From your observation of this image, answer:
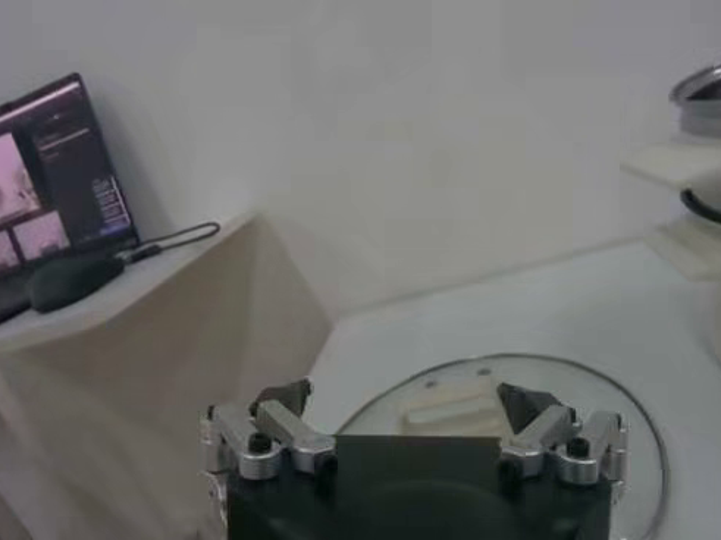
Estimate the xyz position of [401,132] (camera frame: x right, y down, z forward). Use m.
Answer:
(0.056, -0.183, 0.644)

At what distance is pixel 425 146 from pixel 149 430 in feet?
2.424

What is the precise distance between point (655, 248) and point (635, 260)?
280mm

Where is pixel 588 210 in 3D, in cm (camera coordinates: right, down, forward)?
(30.3, -7.9, 62.4)

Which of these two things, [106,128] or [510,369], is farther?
[106,128]

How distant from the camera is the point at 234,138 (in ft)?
2.296

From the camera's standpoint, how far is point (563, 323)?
1.671ft

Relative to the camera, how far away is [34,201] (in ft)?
2.532

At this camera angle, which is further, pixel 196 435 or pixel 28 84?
pixel 196 435

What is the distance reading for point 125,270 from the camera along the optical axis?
0.561 m

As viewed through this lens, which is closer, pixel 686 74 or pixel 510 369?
pixel 510 369

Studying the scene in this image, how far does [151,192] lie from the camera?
2.490 feet

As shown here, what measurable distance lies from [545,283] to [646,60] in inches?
11.43

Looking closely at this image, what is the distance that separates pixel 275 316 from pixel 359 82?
381mm

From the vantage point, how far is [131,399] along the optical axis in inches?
36.10

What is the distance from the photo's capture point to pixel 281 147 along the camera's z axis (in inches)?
27.12

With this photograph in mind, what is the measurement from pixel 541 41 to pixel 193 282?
0.614m

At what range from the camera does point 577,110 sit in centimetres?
58.7

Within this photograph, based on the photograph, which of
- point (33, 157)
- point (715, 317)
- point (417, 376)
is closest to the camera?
point (715, 317)

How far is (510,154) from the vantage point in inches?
24.52

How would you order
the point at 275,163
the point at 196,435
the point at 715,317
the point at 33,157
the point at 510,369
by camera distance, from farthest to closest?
the point at 196,435 → the point at 33,157 → the point at 275,163 → the point at 510,369 → the point at 715,317

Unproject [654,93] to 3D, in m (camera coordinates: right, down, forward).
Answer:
(0.355, -0.214, 0.561)

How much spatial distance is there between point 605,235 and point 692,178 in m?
0.403
